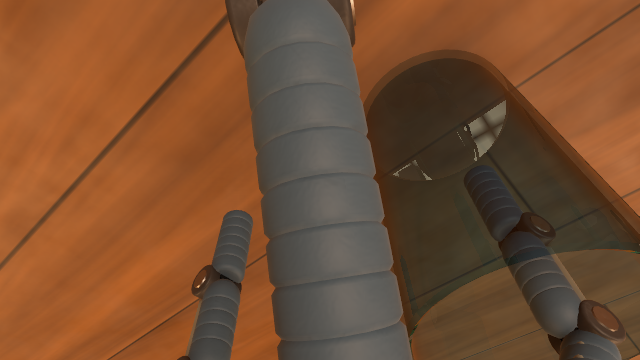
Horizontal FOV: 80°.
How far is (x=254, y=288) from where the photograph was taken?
29.4cm

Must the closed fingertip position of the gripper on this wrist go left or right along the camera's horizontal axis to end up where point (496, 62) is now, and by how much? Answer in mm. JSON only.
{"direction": "right", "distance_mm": 75}

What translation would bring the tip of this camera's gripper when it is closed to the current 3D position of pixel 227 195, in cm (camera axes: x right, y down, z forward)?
(-6.7, 2.8, 5.9)

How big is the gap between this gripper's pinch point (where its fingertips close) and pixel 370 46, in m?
0.05

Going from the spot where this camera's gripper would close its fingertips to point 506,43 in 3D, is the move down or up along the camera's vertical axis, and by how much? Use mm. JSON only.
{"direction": "up", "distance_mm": 46}

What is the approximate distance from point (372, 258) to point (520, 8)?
173mm

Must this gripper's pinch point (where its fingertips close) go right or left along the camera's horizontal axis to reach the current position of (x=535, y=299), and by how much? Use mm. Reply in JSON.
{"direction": "right", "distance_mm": 65}

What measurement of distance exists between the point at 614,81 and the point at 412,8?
114mm

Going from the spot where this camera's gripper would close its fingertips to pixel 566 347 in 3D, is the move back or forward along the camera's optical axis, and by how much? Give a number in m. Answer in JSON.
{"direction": "back", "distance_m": 0.055}

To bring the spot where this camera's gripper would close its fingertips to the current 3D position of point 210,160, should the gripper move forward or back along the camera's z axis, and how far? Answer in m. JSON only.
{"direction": "forward", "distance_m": 0.042}

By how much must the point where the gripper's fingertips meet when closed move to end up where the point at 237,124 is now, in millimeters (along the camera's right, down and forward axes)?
(-54, -11, 28)

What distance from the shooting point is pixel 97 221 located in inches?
9.62

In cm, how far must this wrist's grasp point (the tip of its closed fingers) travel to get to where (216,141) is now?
7.5

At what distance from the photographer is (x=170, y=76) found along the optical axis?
0.18m

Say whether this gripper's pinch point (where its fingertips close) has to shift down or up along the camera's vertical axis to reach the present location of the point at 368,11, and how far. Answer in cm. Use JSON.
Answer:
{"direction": "up", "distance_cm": 5.6}

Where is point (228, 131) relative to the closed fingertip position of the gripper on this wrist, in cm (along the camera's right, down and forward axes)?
(-5.9, -0.8, 3.0)

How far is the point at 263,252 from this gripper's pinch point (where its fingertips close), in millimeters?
126

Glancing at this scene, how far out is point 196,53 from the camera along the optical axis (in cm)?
17.8

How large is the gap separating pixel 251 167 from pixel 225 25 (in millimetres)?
79

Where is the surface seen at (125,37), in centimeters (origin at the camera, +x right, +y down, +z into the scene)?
(-8.8, -6.4, 17.3)
